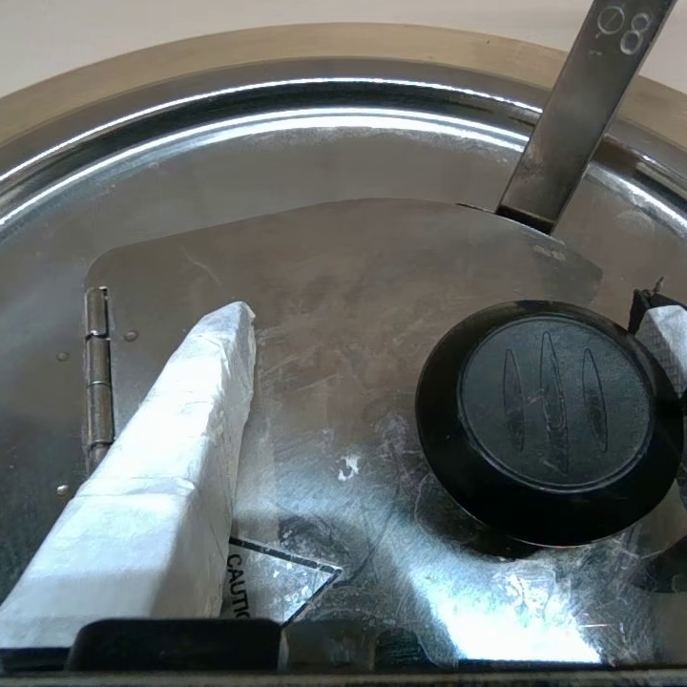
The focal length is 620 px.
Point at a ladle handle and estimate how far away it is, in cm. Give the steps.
Pixel: (582, 106)
Edges: (552, 88), (611, 120)
Apparent size = √((611 - 552)² + (120 - 88)²) = 67 px
Real size ≈ 1.5 cm
Distance from the camera = focal length · real size / apparent size = 620 · 1.5 / 67 = 13.9 cm
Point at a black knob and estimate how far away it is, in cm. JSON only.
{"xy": [553, 411], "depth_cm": 9.8}
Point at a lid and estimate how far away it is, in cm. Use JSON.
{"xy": [353, 249], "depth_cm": 14.4}
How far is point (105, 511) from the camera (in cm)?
7.3
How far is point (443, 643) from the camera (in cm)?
10.1
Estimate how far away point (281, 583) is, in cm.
10.6
